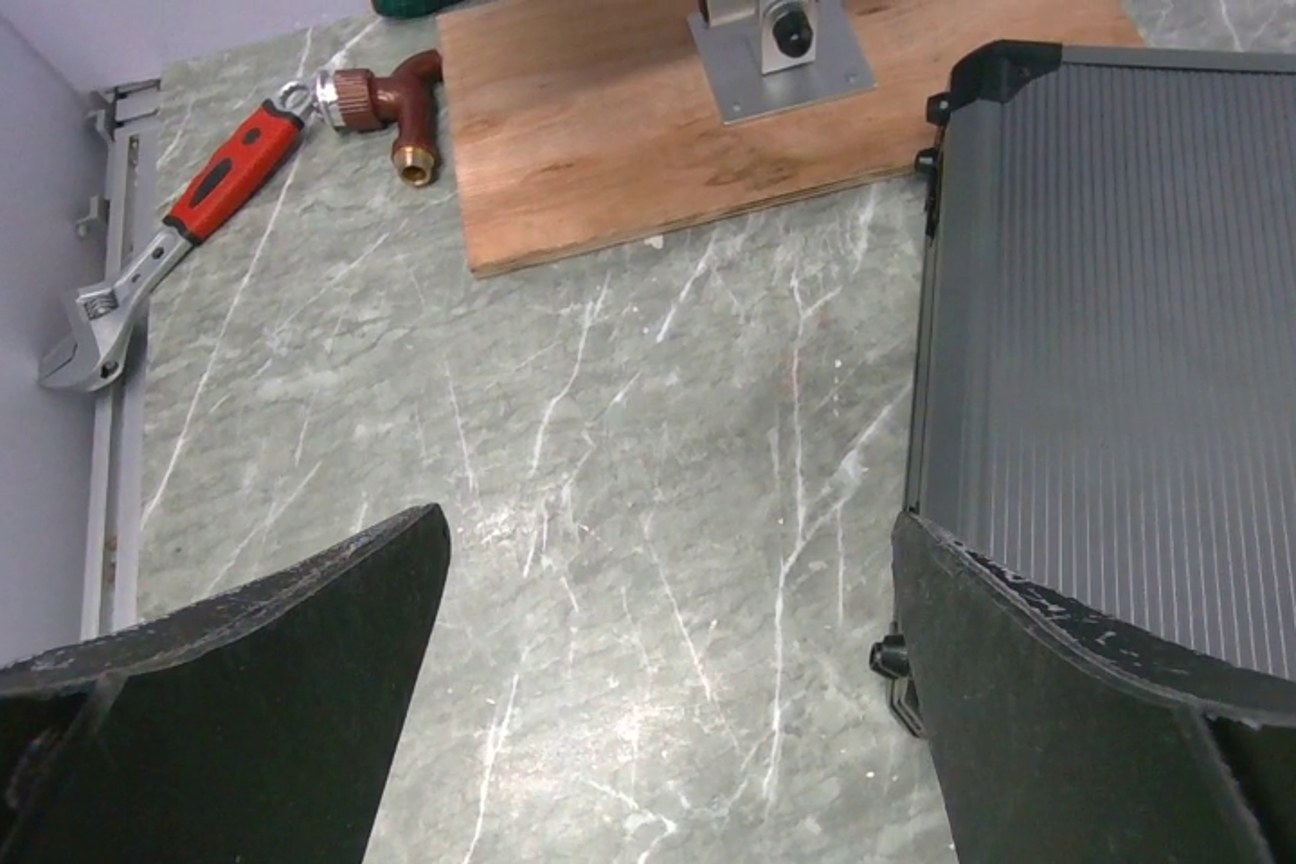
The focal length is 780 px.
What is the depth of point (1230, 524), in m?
0.283
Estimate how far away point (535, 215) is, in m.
0.473
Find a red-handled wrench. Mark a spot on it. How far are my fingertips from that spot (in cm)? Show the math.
Where the fingertips would meet: at (666, 528), depth ~ 14.9 cm
Red-handled wrench: at (103, 306), depth ~ 48.4 cm
Ahead = object depth - fingertip depth = 48.4 - 14.9 = 33.5 cm
Right of the fingertips ~ -36.9 cm
Down from the fingertips ~ -9.9 cm
Total distance = sqrt(ahead**2 + right**2 + down**2) = sqrt(33.5**2 + (-36.9)**2 + (-9.9)**2) = 50.8 cm
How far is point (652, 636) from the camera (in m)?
0.383
